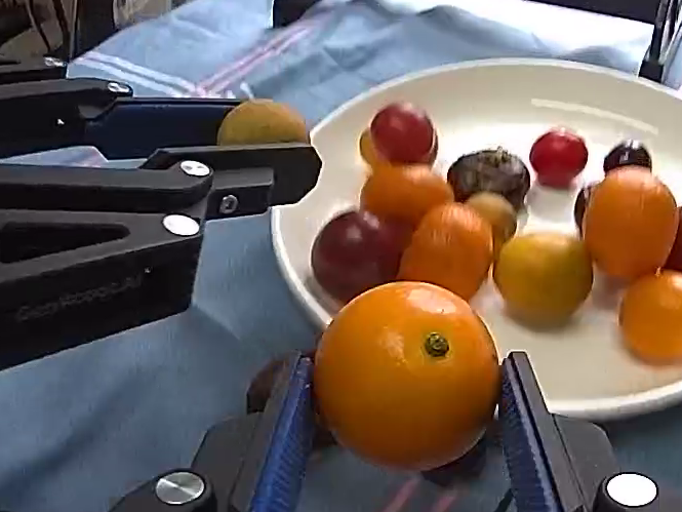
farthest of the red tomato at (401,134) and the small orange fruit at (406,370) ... the red tomato
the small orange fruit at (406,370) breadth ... 3.4 cm
